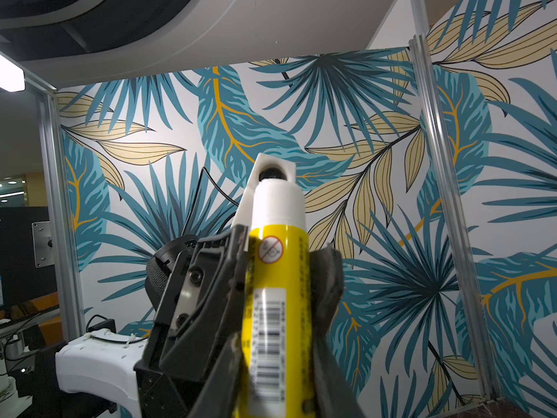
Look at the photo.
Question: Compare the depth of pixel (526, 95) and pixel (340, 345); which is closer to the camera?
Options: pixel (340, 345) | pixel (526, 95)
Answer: pixel (526, 95)

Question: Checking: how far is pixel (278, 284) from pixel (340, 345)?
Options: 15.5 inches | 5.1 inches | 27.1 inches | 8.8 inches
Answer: 27.1 inches

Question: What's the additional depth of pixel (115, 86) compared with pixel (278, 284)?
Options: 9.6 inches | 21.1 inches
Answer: 21.1 inches

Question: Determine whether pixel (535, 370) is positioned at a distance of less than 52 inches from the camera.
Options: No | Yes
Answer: Yes

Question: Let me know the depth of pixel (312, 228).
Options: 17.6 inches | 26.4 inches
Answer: 26.4 inches

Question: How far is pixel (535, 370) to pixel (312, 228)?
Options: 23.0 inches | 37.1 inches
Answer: 23.0 inches

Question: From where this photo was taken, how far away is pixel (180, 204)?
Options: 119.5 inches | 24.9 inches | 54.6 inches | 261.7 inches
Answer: 24.9 inches

